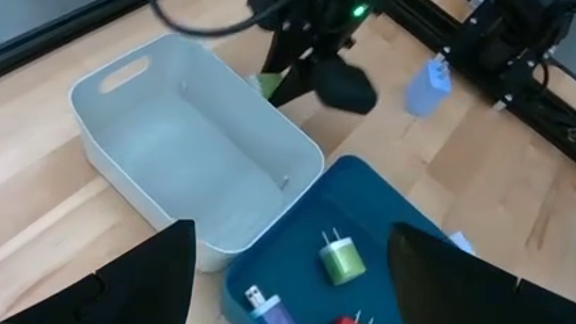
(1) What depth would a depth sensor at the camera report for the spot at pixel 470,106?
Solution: I'd estimate 635 millimetres.
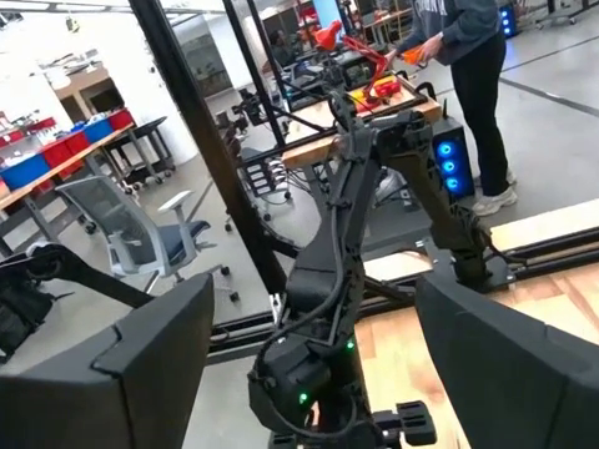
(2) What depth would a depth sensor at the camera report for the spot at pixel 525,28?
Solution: I'd estimate 5626 millimetres.
